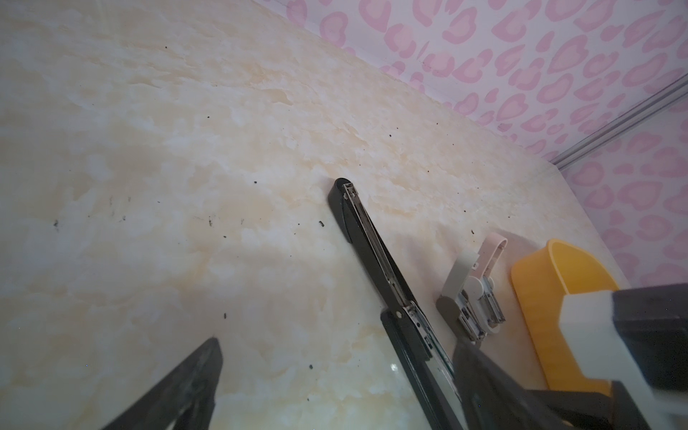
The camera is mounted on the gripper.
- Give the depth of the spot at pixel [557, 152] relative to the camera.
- approx. 746mm
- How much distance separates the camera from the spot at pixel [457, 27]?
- approx. 492mm
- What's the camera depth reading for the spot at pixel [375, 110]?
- approx. 428mm
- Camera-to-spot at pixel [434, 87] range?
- approx. 590mm
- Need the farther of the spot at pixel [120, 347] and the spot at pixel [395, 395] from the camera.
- the spot at pixel [395, 395]
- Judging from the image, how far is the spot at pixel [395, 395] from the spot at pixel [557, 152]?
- approx. 895mm
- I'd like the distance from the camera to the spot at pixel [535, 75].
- approx. 566mm
